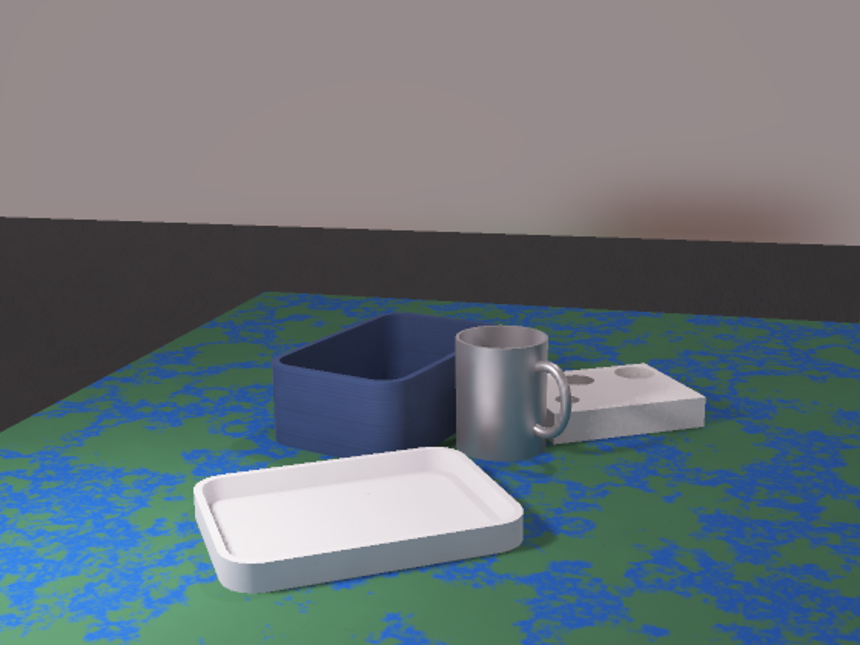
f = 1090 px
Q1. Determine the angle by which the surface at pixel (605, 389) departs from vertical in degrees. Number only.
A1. 90

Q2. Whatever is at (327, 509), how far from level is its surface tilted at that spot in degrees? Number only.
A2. 0

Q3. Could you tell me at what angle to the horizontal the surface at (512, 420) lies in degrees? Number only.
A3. 90

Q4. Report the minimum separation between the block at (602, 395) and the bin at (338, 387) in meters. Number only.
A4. 0.006

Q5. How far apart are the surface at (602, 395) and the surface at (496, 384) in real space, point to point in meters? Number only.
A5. 0.153

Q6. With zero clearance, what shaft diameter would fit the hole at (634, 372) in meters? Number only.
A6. 0.043

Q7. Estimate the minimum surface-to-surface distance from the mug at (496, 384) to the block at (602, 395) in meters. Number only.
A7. 0.005

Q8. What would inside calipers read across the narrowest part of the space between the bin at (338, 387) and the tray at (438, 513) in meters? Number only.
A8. 0.023

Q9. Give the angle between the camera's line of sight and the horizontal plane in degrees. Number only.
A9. 14

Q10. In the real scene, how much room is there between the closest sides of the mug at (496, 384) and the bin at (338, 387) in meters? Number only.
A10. 0.010

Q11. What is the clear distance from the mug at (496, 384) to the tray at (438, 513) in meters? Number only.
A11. 0.042

